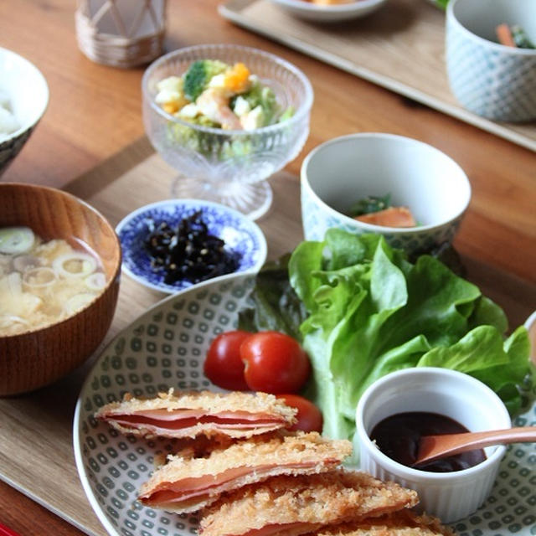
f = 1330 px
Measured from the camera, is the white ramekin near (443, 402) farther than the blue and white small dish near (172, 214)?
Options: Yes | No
No
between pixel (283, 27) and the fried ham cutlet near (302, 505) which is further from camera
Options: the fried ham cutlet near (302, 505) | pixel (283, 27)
pixel (283, 27)
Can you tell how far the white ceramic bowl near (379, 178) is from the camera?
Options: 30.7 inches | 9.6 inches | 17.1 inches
30.7 inches
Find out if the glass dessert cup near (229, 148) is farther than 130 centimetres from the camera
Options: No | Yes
No
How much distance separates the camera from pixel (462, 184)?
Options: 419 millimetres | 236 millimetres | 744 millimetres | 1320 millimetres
744 millimetres
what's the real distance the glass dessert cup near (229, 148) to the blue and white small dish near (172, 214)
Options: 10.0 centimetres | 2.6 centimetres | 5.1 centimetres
5.1 centimetres
